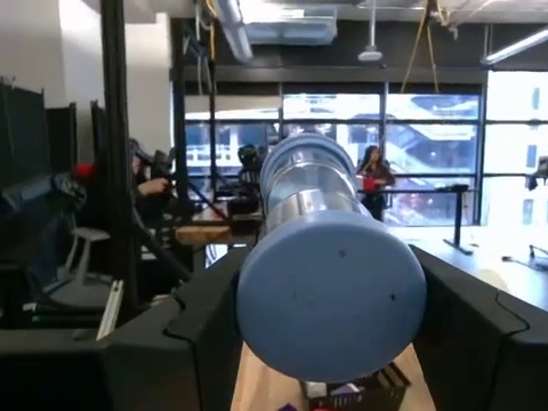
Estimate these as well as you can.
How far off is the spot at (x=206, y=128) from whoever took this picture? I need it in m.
3.86m

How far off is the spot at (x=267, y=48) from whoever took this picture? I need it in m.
4.30m

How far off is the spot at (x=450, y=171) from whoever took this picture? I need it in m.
4.41m

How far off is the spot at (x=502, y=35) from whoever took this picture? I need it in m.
4.15m

